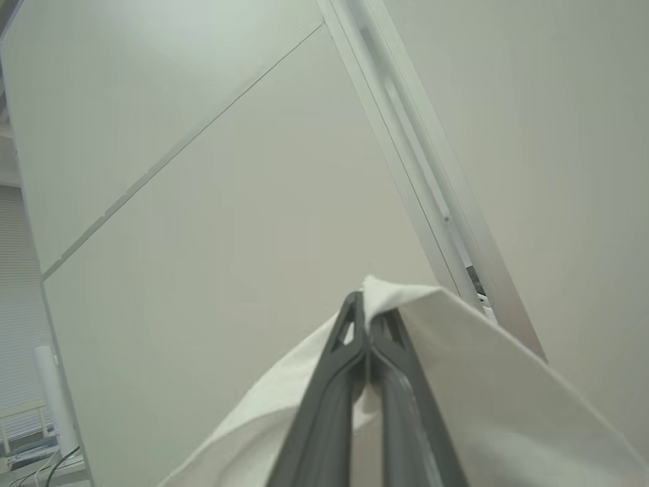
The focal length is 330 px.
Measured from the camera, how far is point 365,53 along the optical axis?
39.5cm

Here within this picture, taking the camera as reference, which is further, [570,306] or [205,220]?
[205,220]

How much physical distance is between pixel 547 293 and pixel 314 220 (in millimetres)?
278

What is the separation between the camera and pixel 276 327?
0.458m

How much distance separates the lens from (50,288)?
78.7 centimetres

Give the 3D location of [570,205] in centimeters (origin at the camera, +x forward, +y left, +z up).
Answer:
(28.9, -22.9, 3.7)

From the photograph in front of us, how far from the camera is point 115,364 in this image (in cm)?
65.4

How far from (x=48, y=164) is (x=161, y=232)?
1.389 ft

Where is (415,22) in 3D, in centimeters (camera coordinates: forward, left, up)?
(36.6, -9.8, 23.8)

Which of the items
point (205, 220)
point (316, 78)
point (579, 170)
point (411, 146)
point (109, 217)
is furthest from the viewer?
point (109, 217)

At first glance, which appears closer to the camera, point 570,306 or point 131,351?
point 570,306

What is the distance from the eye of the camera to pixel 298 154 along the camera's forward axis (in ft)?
1.476

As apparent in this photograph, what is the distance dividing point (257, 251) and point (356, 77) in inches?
10.12

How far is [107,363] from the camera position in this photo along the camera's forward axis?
26.28 inches

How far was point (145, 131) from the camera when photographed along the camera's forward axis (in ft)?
1.996

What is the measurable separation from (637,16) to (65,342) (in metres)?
1.036

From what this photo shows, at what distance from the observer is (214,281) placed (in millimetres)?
531

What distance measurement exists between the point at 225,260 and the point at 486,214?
0.371 metres

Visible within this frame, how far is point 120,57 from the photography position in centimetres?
65.2

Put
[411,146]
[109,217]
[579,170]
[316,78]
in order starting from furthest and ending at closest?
[109,217] → [316,78] → [411,146] → [579,170]

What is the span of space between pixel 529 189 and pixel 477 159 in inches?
2.37

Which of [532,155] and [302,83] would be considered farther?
[302,83]

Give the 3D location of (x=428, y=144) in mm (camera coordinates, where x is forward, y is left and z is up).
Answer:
(350, -109, 104)
